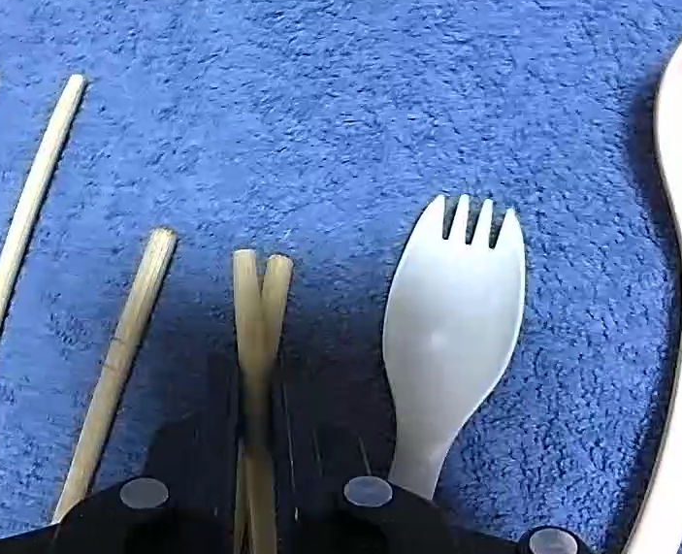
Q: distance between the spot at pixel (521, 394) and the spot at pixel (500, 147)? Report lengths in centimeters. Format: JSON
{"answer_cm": 8.8}
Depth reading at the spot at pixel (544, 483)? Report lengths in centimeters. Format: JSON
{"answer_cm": 19.3}
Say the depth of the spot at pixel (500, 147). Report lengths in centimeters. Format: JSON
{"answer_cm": 21.2}
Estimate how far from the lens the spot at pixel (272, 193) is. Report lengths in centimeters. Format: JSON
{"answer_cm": 21.6}
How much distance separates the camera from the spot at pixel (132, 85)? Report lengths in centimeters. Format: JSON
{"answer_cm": 22.7}
